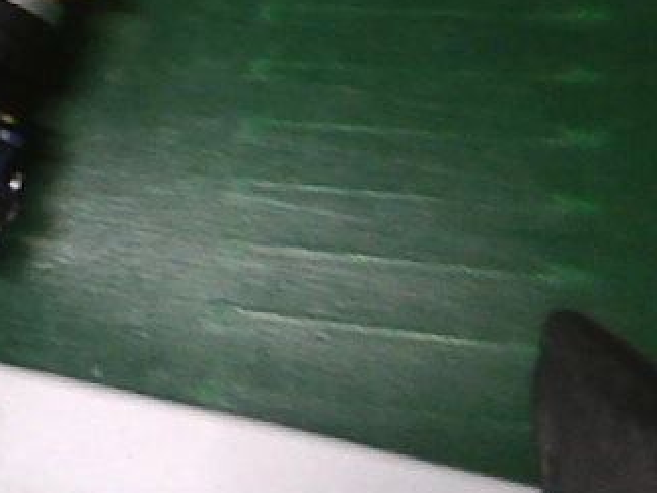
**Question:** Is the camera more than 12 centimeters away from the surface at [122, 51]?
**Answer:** Yep

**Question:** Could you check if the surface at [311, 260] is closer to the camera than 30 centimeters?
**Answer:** Yep

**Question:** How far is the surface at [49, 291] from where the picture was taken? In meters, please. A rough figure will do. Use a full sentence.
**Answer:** From the lens, the surface at [49, 291] is about 0.24 meters away.

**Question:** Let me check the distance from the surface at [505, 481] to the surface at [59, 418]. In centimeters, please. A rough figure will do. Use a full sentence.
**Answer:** The distance of the surface at [505, 481] from the surface at [59, 418] is about 10 centimeters.

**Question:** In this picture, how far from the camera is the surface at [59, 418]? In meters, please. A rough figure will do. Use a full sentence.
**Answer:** Relative to the camera, the surface at [59, 418] sits at a depth of 0.23 meters.

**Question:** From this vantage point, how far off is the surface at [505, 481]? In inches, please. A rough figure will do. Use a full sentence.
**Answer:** The estimated depth of the surface at [505, 481] from the camera is 9 inches.

